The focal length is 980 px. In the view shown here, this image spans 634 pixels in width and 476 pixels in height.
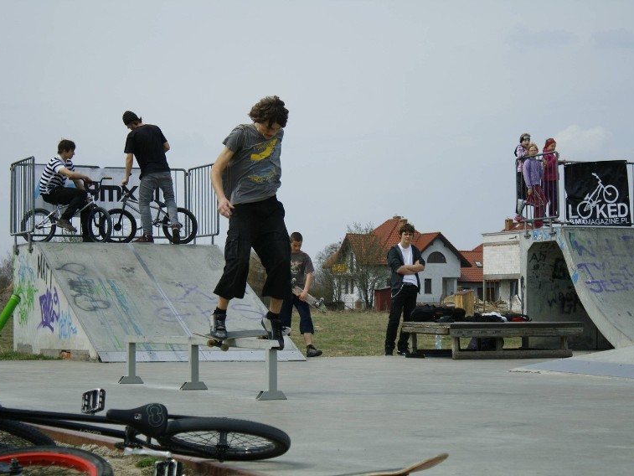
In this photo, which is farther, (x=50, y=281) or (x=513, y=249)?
(x=513, y=249)

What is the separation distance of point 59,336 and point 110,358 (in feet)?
5.71

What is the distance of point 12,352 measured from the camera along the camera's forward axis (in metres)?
15.7

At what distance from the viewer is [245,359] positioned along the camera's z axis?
1344 centimetres

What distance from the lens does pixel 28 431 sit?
13.9 ft

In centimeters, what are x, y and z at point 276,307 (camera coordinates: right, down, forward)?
(-33, 56, 797)

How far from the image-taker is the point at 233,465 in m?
4.40

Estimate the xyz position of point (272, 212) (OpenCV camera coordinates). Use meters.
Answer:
(-0.35, -0.20, 7.84)

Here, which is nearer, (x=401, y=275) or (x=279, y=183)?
(x=279, y=183)

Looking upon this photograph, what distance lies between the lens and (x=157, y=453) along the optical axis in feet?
13.2

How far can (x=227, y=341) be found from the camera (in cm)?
778

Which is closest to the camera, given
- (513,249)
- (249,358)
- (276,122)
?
(276,122)

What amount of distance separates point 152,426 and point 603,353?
8517mm

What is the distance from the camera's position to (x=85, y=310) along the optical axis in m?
13.7

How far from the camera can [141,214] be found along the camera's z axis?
52.9ft

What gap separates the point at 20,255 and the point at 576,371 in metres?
9.71

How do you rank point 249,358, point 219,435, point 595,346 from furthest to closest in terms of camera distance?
1. point 595,346
2. point 249,358
3. point 219,435

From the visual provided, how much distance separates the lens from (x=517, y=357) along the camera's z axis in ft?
46.3

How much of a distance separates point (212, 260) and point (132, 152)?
85.0 inches

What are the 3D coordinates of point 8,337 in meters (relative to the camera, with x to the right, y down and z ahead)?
(-7.32, 2.36, 23.22)

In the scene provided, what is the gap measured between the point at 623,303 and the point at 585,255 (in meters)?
1.02

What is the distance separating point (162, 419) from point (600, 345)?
14.1 meters

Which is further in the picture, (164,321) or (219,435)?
(164,321)
